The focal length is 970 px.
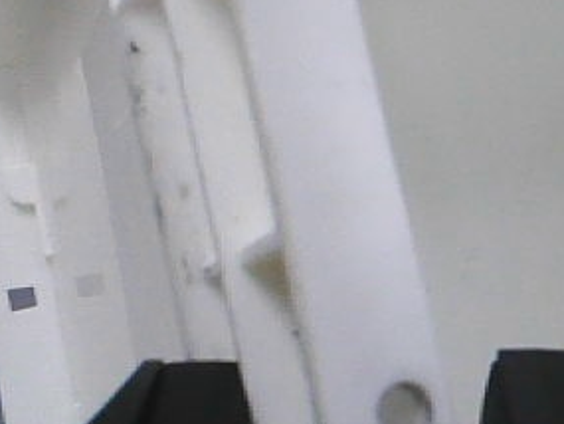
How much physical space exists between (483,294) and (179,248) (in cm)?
24.9

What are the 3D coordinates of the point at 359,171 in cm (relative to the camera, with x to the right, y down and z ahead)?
(0.7, -0.4, 8.9)

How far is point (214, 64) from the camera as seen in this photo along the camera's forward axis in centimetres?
11.6

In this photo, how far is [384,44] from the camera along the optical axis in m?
0.35

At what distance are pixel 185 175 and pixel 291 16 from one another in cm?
3.1

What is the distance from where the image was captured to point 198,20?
117 millimetres

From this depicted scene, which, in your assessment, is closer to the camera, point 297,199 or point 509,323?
point 297,199

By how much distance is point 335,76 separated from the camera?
91mm

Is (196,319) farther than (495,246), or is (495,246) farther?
(495,246)

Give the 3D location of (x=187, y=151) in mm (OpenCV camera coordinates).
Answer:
(-11, -7, 116)

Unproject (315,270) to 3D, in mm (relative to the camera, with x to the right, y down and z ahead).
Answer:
(3, 5, 85)

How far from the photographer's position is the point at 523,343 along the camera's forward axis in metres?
0.34

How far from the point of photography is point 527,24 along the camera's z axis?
386 millimetres

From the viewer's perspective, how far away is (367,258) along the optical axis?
0.283ft

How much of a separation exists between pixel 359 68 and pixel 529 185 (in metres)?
0.29

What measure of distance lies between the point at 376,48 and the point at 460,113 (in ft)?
0.15

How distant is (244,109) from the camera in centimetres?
10.6

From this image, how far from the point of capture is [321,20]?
9.2 centimetres

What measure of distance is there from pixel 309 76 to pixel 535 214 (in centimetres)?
29.7
